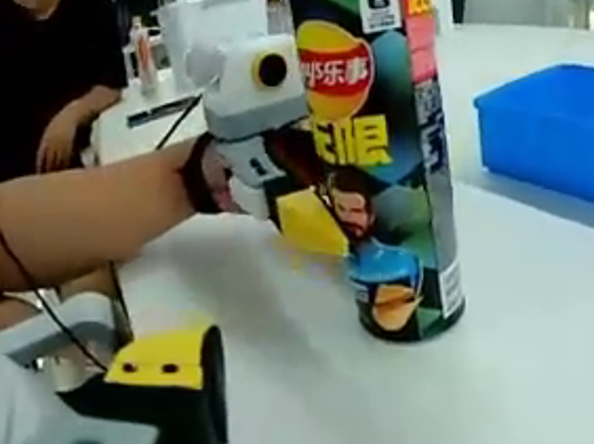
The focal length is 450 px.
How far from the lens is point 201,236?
42.5cm

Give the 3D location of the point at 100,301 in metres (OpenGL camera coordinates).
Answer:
(-0.239, -0.104, -0.493)

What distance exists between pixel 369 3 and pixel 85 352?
1.481ft

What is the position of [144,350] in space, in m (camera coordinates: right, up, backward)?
(-0.039, -0.033, -0.103)

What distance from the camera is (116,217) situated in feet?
1.224

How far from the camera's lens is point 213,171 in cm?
34.1

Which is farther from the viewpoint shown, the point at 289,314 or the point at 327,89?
the point at 289,314

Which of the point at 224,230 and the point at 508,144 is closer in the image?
the point at 508,144

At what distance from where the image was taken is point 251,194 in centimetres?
25.8

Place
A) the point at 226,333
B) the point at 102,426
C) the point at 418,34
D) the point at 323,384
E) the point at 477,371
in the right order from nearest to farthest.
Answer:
the point at 102,426 → the point at 418,34 → the point at 477,371 → the point at 323,384 → the point at 226,333

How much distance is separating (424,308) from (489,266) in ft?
0.280

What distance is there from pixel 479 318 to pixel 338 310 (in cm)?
9.2

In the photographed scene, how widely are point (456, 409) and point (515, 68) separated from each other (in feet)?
2.329

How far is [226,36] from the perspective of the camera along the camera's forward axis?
1.094 m

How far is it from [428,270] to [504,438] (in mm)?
96

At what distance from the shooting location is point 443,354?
0.776 feet

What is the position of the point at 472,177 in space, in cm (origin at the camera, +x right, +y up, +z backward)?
(16.8, 4.0, -40.1)

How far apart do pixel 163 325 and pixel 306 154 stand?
169 mm

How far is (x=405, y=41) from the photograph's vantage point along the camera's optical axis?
0.542ft

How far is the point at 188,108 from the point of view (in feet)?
2.797

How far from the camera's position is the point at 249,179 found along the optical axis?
0.859ft

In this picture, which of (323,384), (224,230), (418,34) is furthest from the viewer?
(224,230)

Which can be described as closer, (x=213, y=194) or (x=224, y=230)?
(x=213, y=194)
